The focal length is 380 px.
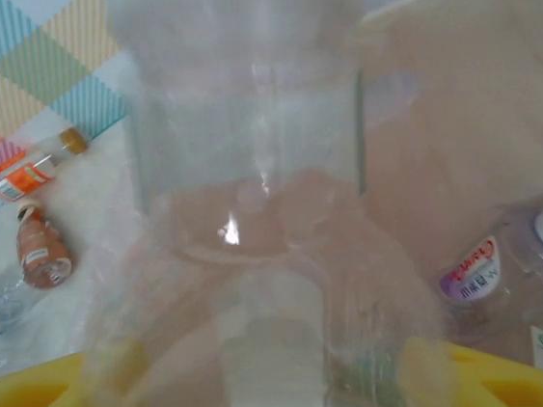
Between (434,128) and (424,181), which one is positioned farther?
(424,181)

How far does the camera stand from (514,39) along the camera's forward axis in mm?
131

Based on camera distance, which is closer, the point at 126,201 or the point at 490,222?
the point at 490,222

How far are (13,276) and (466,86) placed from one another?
2.150 ft

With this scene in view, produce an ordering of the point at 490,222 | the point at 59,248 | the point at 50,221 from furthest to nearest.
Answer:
the point at 50,221, the point at 59,248, the point at 490,222

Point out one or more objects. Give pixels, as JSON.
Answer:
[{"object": "clear bottle", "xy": [253, 176]}]

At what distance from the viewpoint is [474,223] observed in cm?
23.5

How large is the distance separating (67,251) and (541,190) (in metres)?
0.55

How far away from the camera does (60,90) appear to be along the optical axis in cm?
55.6

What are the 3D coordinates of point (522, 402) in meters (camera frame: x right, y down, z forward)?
(0.047, 0.037, 0.070)

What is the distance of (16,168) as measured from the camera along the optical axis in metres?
0.58

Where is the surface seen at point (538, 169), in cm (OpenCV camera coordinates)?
(13.2, -1.7, 18.8)

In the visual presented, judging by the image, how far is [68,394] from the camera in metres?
0.06

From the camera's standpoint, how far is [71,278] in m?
0.53

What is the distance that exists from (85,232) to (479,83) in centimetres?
54.6

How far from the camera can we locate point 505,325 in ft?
0.81

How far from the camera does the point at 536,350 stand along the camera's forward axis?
243mm

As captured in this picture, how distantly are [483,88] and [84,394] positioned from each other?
16.7cm
